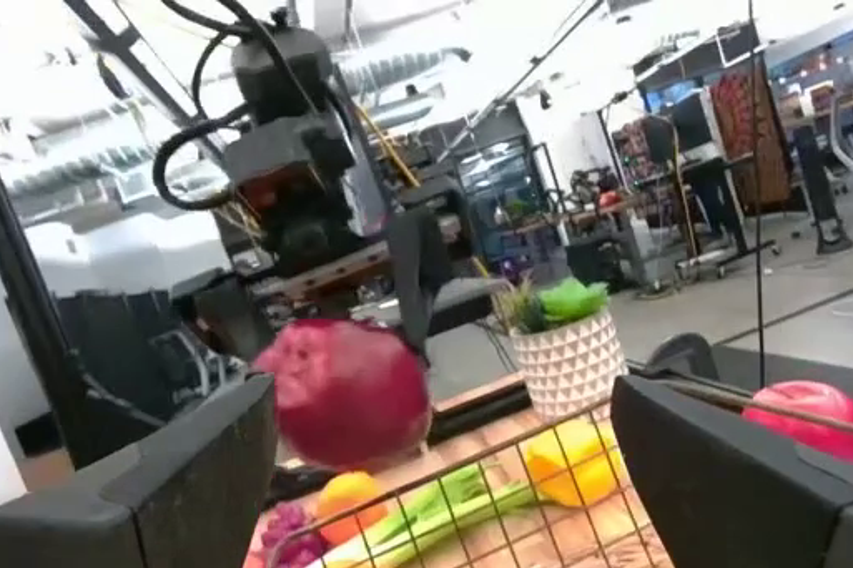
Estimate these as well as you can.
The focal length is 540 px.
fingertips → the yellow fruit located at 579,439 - 17.0 inches.
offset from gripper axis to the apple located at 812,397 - Right by 12.1 inches, down by 6.2 inches.
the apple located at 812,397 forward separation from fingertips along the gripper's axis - 10.4 inches.
